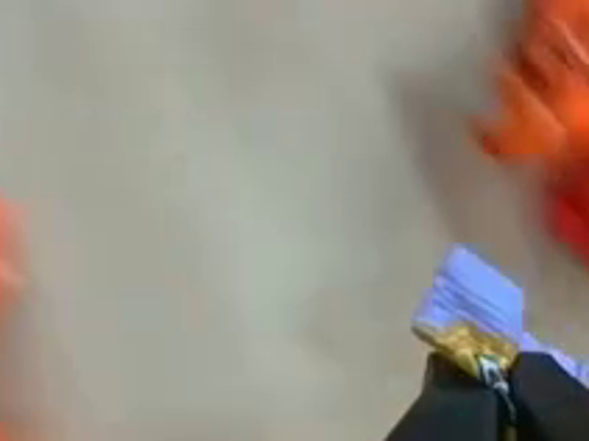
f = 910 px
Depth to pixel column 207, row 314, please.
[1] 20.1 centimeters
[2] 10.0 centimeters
[1] 20.1 centimeters
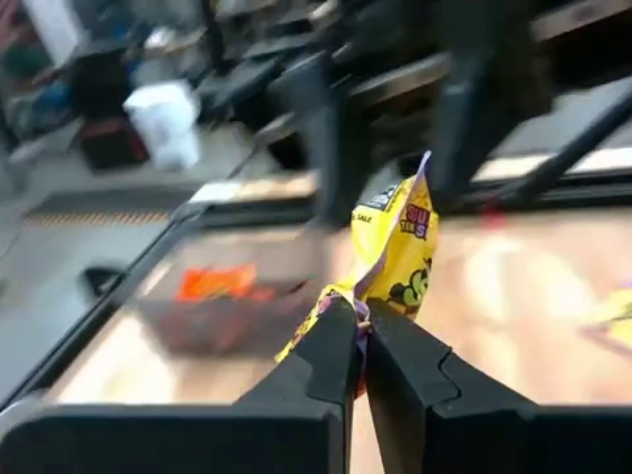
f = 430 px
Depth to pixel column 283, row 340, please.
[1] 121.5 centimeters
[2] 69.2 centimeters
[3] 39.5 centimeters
[3] 39.5 centimeters
